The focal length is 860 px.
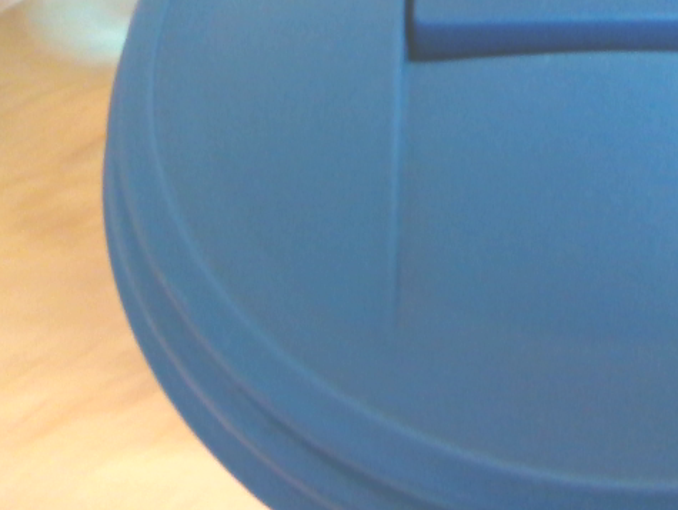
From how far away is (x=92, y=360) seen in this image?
40.0 centimetres

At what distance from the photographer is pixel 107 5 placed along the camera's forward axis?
0.459 m

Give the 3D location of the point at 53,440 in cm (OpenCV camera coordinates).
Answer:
(-12.5, 8.2, 38.6)

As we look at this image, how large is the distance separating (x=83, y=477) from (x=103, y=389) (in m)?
0.040

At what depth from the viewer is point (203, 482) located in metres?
0.375

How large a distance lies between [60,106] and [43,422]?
6.36 inches

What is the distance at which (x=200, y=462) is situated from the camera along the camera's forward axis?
38.1 cm

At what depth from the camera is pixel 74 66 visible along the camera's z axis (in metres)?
0.454

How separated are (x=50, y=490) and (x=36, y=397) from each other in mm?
43

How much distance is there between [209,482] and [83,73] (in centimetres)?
22.1

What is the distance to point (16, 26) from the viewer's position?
0.463 metres

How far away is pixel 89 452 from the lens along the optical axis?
38.3 cm

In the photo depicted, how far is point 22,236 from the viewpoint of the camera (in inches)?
16.62

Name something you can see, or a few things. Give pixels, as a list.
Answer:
- blue lid (491, 269)

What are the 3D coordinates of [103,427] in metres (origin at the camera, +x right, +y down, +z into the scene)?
(-0.104, 0.077, 0.388)
